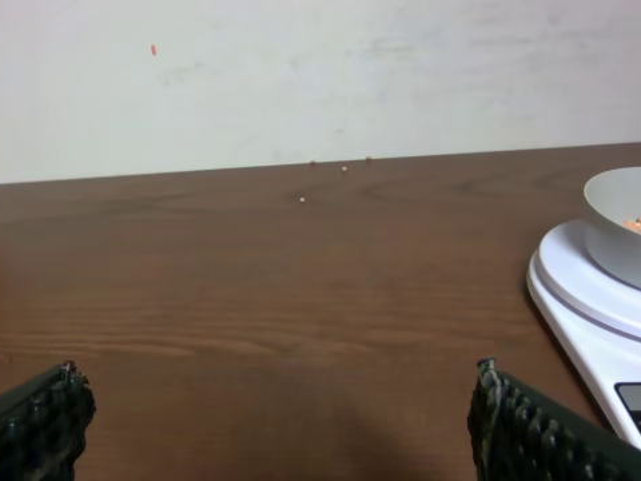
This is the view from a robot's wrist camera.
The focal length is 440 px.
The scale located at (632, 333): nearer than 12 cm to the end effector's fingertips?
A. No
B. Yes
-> A
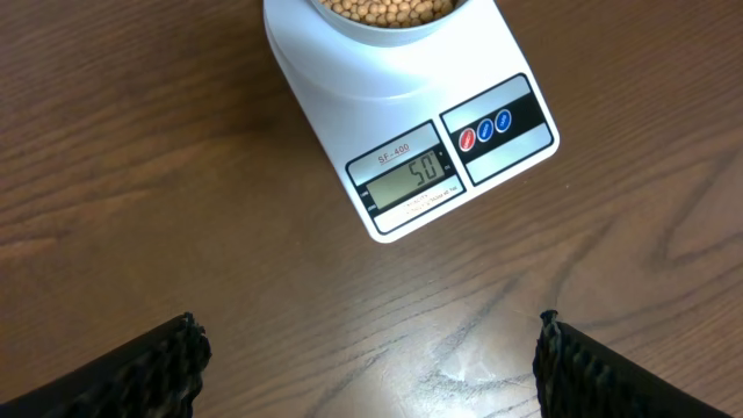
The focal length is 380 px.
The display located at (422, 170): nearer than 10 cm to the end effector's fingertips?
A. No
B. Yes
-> A
